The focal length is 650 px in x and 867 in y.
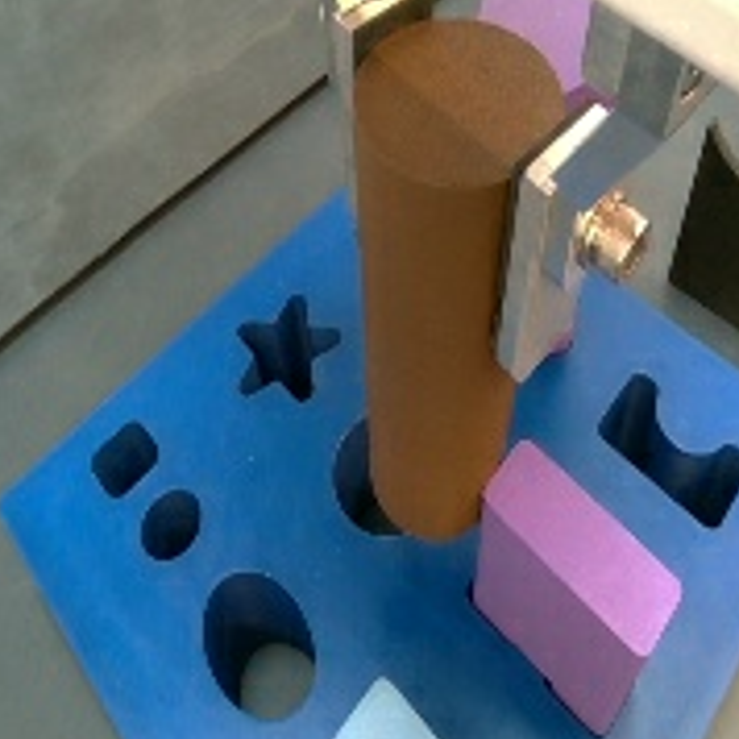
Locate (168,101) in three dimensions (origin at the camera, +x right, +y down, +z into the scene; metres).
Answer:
(-0.123, -0.123, 0.410)

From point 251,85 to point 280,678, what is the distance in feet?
0.962

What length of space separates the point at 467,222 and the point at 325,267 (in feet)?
0.610

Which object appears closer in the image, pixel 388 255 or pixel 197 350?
pixel 388 255

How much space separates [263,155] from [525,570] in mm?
314

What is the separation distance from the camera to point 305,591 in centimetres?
22.6

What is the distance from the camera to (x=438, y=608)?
218mm

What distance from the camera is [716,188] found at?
0.300 meters

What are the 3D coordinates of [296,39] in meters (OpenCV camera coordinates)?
(-0.049, -0.168, 0.449)

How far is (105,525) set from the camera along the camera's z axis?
248mm

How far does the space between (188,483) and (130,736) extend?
0.233 ft

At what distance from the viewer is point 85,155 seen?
38.8cm

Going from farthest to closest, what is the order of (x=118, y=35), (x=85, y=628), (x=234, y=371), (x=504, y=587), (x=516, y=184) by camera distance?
(x=118, y=35) → (x=234, y=371) → (x=85, y=628) → (x=504, y=587) → (x=516, y=184)

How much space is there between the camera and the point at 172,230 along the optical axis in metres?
0.404

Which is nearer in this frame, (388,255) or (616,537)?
(388,255)

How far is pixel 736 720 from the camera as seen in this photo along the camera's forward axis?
0.236m

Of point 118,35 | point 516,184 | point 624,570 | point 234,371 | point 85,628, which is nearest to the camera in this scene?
point 516,184

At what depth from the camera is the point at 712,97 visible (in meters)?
0.422

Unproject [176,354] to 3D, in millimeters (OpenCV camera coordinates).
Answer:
(-83, -5, 286)

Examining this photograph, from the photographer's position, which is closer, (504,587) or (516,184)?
(516,184)

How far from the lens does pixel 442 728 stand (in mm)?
198

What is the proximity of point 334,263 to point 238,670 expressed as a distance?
139mm

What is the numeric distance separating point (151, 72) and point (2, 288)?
129mm
